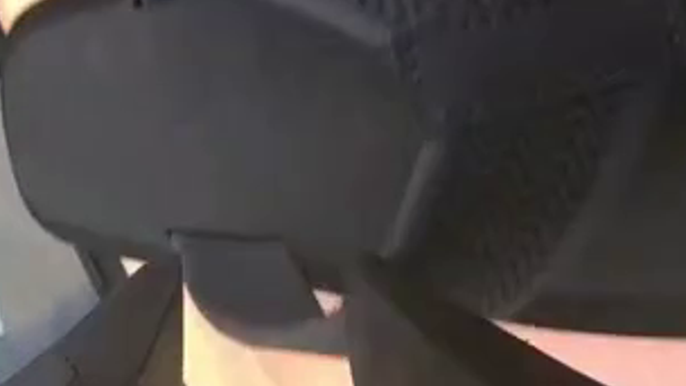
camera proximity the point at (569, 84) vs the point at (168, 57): The point at (569, 84).
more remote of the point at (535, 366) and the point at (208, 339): The point at (208, 339).
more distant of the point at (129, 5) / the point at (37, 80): The point at (37, 80).
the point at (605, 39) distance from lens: 12.2cm.
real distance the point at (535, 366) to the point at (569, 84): 6.1cm.
